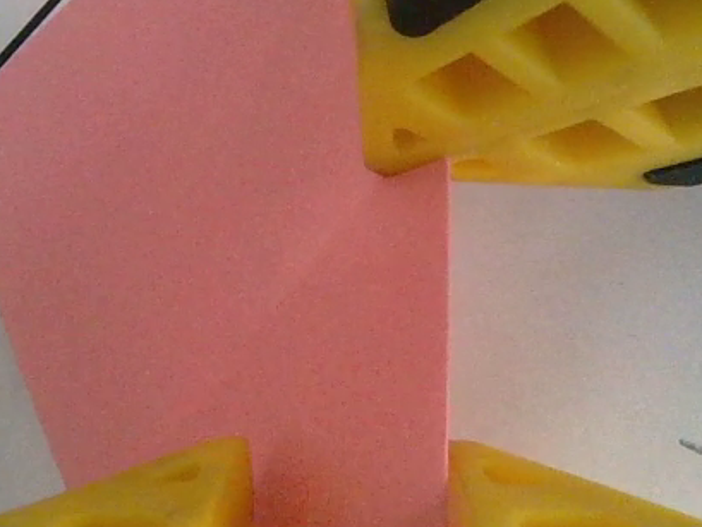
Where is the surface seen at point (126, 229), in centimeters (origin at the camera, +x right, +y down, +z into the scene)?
(-4.8, -0.7, 14.5)

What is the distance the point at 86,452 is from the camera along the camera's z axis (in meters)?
0.133

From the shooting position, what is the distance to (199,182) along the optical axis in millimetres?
142

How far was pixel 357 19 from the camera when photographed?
0.064 m

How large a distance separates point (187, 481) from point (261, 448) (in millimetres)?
39

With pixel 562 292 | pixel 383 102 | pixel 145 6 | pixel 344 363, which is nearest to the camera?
pixel 383 102

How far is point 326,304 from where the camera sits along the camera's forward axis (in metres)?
0.117

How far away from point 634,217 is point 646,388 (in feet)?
0.110

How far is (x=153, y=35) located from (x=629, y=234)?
0.118m

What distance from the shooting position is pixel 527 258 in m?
0.135

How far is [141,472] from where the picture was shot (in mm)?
81

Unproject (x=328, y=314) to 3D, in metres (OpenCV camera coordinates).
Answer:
(-0.004, 0.009, 0.116)

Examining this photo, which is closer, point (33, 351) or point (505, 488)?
point (505, 488)

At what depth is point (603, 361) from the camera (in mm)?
125

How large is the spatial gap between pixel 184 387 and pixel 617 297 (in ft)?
0.274

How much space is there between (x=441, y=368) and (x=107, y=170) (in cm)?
9.3

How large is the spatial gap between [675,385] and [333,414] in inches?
2.40

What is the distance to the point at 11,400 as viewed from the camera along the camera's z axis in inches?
5.56

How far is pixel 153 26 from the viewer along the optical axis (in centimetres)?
16.4

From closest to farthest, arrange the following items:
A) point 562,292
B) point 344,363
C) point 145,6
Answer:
point 344,363 → point 562,292 → point 145,6

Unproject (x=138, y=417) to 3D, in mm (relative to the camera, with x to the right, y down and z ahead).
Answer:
(-41, 30, 132)

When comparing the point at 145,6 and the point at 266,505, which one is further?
the point at 145,6

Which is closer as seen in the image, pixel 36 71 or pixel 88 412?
pixel 88 412
